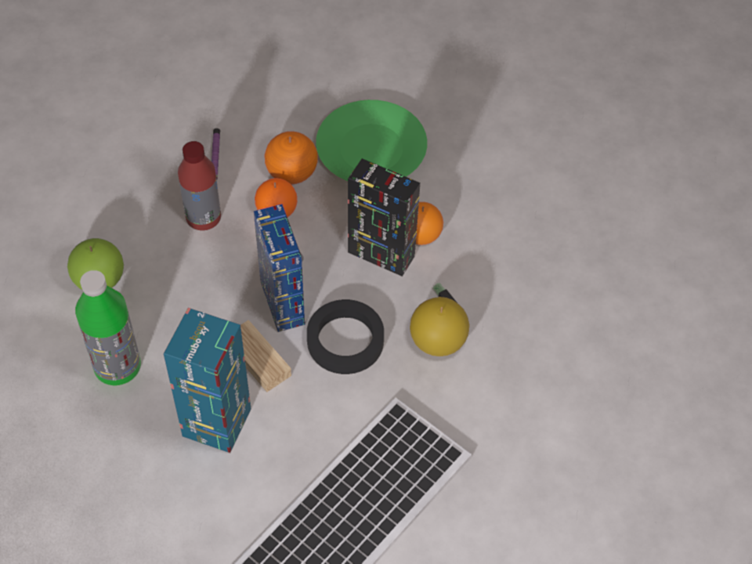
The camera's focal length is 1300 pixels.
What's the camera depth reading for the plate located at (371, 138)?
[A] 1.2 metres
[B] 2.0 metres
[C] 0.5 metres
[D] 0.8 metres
B
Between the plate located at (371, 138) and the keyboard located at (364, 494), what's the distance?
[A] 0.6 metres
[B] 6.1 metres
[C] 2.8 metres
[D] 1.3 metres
A
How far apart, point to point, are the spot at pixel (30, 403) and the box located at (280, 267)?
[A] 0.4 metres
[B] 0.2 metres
A
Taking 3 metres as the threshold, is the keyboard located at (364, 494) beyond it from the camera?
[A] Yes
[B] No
B
